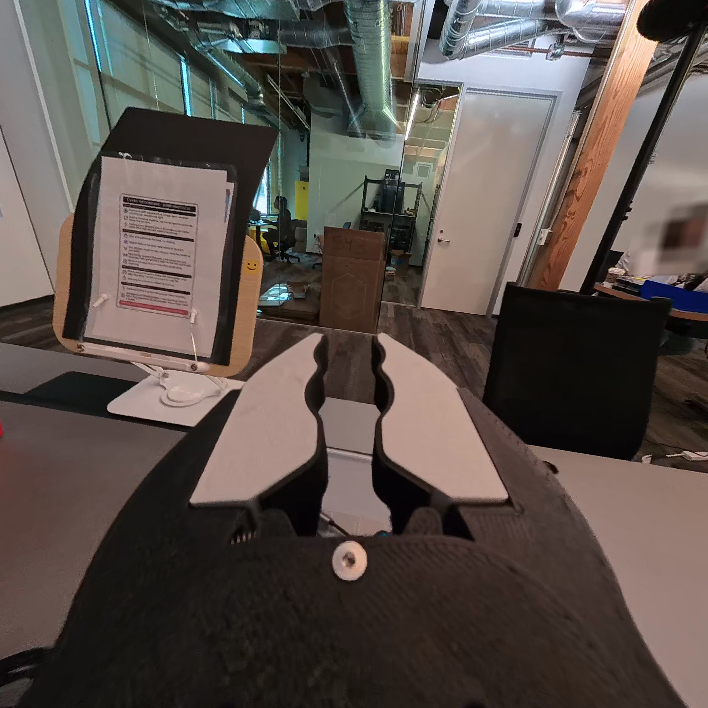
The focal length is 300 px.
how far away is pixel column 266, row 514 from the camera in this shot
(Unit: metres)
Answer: 0.06
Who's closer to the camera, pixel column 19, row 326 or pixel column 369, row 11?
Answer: pixel column 19, row 326
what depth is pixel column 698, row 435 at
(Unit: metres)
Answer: 2.01
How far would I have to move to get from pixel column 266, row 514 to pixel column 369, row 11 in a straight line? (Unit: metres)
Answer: 4.30
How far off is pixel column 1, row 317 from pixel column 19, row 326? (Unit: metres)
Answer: 0.32
